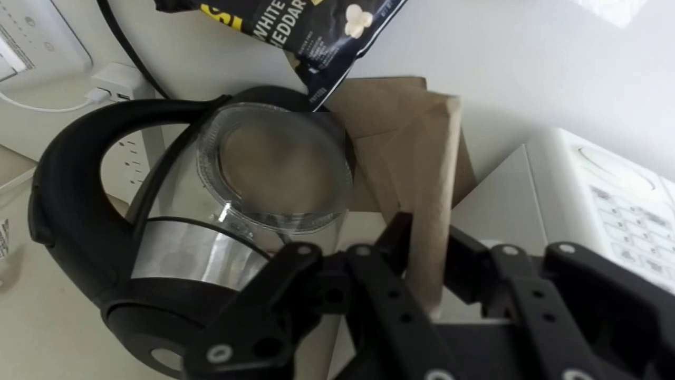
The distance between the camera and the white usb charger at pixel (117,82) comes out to 0.357 m.
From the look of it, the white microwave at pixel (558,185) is 0.262 m from the camera.
